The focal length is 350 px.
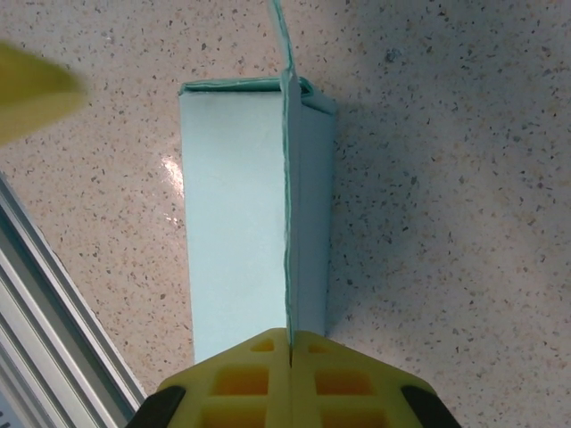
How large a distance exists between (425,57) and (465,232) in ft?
0.337

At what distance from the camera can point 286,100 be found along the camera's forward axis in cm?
9.4

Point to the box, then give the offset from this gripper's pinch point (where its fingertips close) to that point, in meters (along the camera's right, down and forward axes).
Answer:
(236, 223), offset (-0.018, -0.033, 0.022)

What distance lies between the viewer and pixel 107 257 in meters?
0.262

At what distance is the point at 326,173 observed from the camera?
198mm

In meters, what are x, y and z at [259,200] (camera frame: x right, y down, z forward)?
(-0.009, -0.005, 0.110)

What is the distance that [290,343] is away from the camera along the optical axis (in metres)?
0.080

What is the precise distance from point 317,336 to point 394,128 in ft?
0.508

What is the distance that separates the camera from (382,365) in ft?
0.233

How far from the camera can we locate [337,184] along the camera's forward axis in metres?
0.216

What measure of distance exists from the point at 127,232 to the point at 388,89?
0.203 metres

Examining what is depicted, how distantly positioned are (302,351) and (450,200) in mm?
162

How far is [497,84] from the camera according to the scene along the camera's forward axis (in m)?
0.189

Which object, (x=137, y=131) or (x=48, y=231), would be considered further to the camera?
(x=48, y=231)

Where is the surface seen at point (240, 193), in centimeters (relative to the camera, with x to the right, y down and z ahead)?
(-1.5, -0.8, 11.2)

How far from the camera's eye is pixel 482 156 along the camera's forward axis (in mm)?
196

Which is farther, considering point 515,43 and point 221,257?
point 515,43

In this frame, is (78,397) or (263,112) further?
(78,397)
